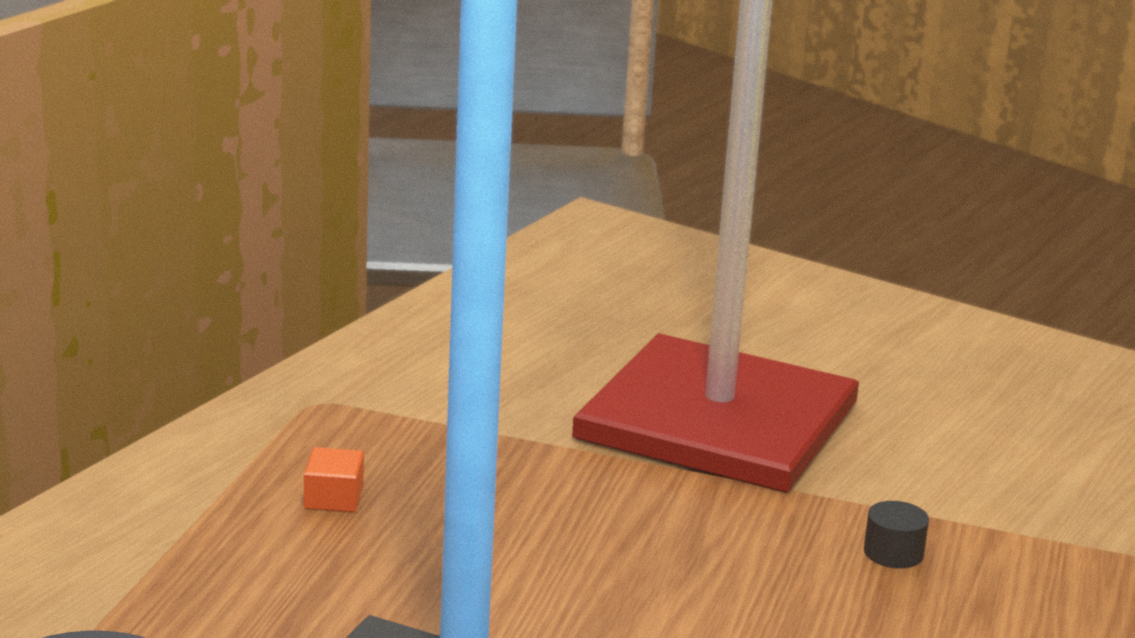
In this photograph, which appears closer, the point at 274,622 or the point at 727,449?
the point at 274,622

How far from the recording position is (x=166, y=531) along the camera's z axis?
983mm

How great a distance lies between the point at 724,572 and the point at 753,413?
0.433ft

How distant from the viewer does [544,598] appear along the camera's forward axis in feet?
3.102

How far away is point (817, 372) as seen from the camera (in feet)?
3.709

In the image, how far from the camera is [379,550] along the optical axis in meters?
0.975

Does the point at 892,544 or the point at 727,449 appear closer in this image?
the point at 892,544

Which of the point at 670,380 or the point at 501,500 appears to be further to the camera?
the point at 670,380

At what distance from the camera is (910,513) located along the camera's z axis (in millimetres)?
990

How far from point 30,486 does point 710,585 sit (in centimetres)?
48.9

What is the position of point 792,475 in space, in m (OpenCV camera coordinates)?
(0.108, 0.075, 1.040)

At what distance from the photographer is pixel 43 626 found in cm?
90.8

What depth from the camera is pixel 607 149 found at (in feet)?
9.350

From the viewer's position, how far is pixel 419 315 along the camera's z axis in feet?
3.960

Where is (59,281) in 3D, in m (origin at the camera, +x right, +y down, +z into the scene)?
(-0.292, -0.022, 1.245)

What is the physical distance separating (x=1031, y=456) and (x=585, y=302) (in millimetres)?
277

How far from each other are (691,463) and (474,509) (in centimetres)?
26.1
